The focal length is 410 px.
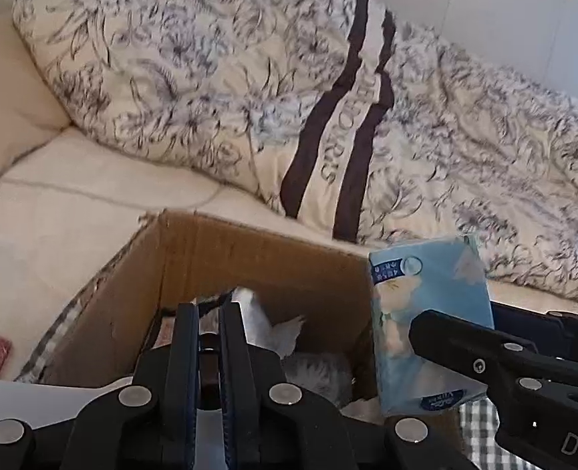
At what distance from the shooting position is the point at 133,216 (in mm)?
519

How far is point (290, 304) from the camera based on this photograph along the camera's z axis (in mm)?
328

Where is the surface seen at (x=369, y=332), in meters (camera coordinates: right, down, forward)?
(0.070, 0.082, 0.341)

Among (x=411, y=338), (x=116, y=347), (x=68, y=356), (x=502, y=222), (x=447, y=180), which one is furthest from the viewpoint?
(x=447, y=180)

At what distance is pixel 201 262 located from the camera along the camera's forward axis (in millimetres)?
312

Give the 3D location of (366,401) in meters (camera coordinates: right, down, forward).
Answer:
(0.065, 0.128, 0.301)

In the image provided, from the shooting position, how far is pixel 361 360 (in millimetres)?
357

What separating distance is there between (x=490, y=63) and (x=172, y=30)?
757mm

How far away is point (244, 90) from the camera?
70.5 centimetres

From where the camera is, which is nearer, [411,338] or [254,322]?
[411,338]

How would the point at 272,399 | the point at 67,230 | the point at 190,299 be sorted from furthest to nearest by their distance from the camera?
the point at 67,230, the point at 190,299, the point at 272,399

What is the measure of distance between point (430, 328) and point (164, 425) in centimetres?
11.0

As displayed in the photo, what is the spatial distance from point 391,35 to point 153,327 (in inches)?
31.90

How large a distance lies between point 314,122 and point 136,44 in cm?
32.6

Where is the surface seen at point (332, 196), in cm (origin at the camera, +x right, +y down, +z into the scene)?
(6.2, -5.4, 58.5)

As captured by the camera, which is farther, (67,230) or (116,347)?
(67,230)

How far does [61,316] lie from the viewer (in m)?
0.346

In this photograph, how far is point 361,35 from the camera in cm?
77.5

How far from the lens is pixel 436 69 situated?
2.902ft

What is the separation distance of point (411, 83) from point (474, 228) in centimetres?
43.7

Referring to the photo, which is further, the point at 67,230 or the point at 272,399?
the point at 67,230

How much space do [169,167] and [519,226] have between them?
575 mm

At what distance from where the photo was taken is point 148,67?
0.614 m
